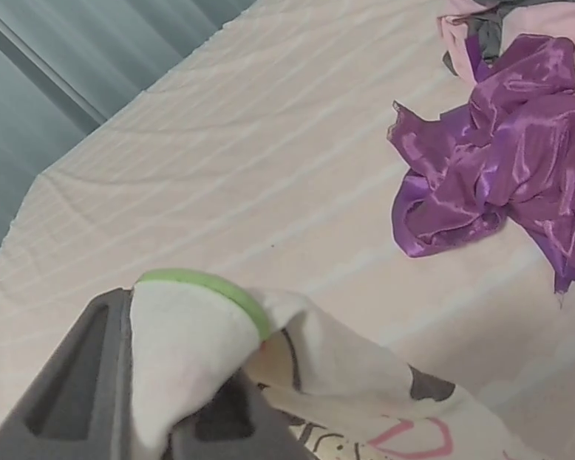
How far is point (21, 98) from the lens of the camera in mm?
1214

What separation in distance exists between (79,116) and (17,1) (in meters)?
0.534

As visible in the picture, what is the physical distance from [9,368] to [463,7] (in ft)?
2.750

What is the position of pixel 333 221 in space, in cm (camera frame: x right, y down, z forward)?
(4.8, -0.8, 42.5)

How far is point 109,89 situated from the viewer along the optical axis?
4.202 ft

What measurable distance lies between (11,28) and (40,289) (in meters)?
1.043

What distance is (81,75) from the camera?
3.982 ft

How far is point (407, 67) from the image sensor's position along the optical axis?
473 millimetres

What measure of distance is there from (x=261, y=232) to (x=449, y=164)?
223 millimetres

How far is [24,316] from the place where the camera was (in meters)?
0.655

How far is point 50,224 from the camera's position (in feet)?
2.838

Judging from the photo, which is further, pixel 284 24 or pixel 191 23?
pixel 191 23

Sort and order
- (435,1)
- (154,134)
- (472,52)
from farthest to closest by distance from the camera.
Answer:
(154,134)
(435,1)
(472,52)

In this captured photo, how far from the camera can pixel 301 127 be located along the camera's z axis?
536 mm

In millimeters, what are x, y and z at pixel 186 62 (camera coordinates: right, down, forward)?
(-266, -465, 989)

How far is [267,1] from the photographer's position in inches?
34.64

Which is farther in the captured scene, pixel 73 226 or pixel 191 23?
pixel 191 23

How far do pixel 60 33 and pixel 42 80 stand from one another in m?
0.223

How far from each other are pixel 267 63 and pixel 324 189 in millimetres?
371

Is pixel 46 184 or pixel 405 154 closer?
pixel 405 154

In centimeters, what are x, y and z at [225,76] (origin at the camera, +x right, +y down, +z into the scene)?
(-12.0, -32.4, 78.1)

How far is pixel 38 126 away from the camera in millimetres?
1320

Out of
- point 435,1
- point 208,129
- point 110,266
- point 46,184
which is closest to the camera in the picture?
point 435,1
